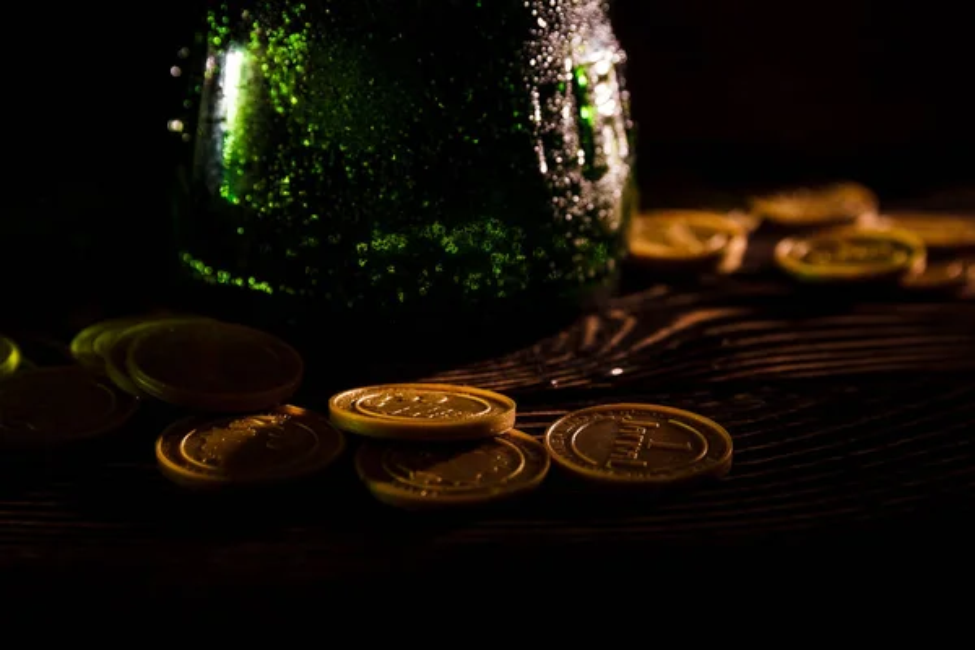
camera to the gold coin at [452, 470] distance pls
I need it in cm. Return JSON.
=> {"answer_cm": 33.3}
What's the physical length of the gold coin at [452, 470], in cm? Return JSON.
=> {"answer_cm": 3.8}
